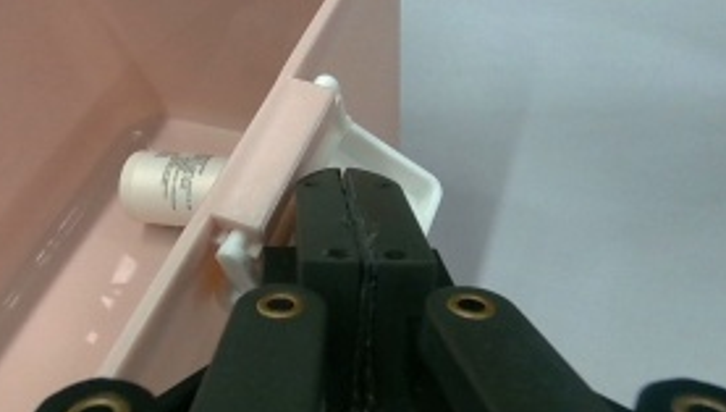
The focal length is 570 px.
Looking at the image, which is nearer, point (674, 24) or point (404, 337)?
point (404, 337)

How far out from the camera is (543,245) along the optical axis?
22.9 centimetres

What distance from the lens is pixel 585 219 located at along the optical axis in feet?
0.770

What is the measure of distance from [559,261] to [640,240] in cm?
3.3

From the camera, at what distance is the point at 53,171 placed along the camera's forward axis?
245 mm

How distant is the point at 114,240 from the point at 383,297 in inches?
7.66

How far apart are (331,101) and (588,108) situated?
0.194 meters

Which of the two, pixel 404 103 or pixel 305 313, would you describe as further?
pixel 404 103

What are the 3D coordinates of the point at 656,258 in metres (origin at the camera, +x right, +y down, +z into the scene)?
(0.109, 0.020, 0.222)

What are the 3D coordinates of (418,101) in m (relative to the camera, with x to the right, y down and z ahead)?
(0.026, -0.051, 0.282)

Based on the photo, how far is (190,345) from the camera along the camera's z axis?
9.5cm

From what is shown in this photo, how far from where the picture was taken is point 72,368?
20.5cm

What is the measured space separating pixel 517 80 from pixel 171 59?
0.538 ft

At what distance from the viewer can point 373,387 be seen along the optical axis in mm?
86

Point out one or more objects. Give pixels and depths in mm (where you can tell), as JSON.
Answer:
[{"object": "small white bottle", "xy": [169, 182], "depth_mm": 221}, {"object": "white latch", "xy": [410, 171]}]

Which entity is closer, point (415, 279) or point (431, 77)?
point (415, 279)

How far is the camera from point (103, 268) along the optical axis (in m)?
0.232

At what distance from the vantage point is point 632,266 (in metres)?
0.221
